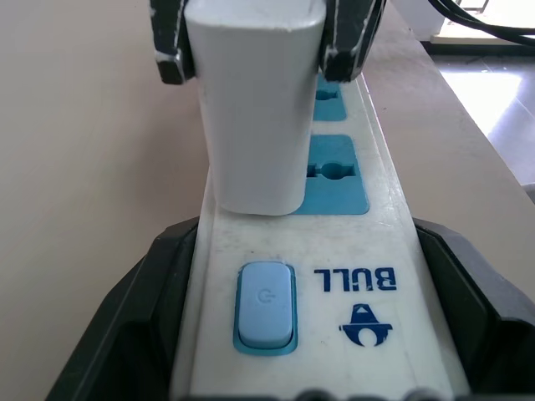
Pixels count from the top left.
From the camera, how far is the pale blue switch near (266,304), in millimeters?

73 millimeters.

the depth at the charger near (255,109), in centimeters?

6.7 centimeters.

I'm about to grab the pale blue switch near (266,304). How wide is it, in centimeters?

1.2 centimeters.

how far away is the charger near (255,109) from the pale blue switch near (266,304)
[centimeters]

4.2 centimeters.

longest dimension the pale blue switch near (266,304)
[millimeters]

19 millimeters.

